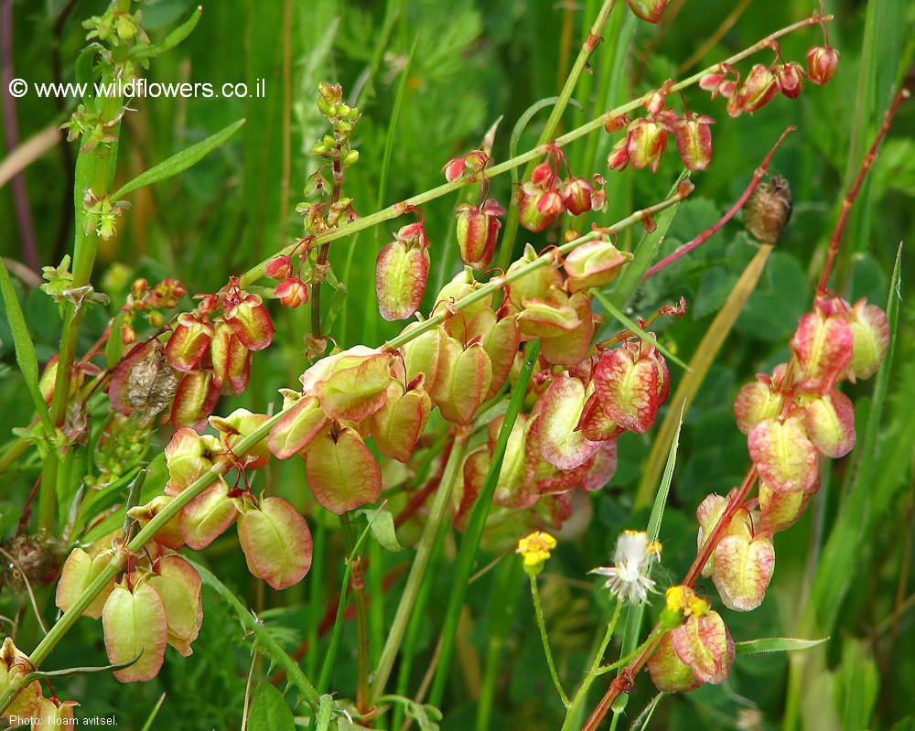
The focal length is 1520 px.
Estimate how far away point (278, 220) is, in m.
0.316
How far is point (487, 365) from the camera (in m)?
0.211
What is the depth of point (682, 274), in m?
0.289
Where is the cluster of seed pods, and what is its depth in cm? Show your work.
Position in the image: (783, 470)
Opposite edges: (673, 690), (860, 300)
Apparent size = sqrt((860 - 673)^2 + (690 - 300)^2) = 433 px
Actual size: about 5.8 cm
Distance = focal length * actual size / apparent size = 1520 * 5.8 / 433 = 20.4 cm
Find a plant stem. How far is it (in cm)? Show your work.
Position in the image: (520, 160)
Opposite edges: (241, 279), (831, 18)
Apparent size = sqrt((831 - 241)^2 + (279 - 18)^2) = 645 px
Actual size: about 9.1 cm
Distance = focal length * actual size / apparent size = 1520 * 9.1 / 645 = 21.4 cm
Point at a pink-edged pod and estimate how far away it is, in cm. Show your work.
Position in the image: (274, 541)
Opposite edges: (257, 500), (293, 585)
Apparent size = sqrt((293 - 257)^2 + (585 - 500)^2) = 92 px
Actual size: about 1.2 cm
Distance = focal length * actual size / apparent size = 1520 * 1.2 / 92 = 19.8 cm
